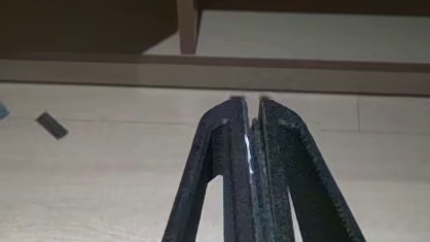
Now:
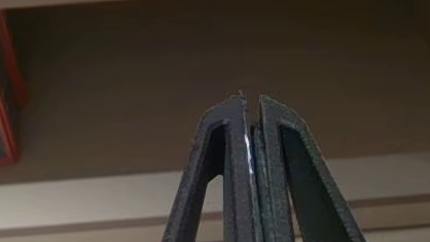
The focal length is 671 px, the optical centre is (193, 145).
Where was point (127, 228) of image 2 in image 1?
[418, 72]
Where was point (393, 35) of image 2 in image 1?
out of view
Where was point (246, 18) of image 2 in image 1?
out of view
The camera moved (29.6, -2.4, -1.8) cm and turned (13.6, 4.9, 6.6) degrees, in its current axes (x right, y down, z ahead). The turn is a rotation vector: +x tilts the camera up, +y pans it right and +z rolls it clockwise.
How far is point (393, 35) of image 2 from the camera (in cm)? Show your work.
Match in image 1: out of view, so can't triangulate
Estimated depth ≈ 106.3 cm
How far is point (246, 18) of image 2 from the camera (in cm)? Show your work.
Match in image 1: out of view, so can't triangulate
Estimated depth ≈ 110.1 cm
